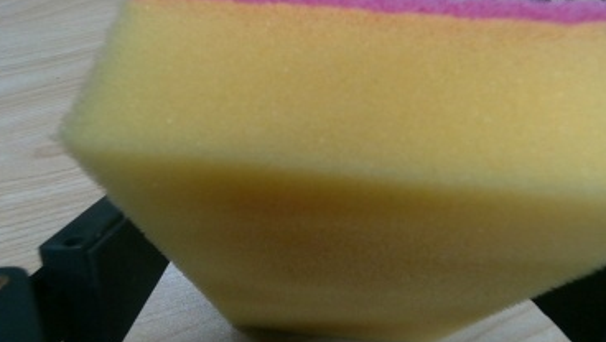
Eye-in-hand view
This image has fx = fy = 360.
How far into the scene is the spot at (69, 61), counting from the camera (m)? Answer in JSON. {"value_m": 0.198}
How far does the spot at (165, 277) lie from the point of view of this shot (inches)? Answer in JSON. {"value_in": 5.4}
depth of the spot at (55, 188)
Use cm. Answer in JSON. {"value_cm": 15.6}
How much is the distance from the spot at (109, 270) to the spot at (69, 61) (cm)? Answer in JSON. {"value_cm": 18.2}
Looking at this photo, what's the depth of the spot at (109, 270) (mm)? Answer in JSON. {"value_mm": 66}
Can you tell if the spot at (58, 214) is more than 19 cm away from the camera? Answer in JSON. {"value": false}
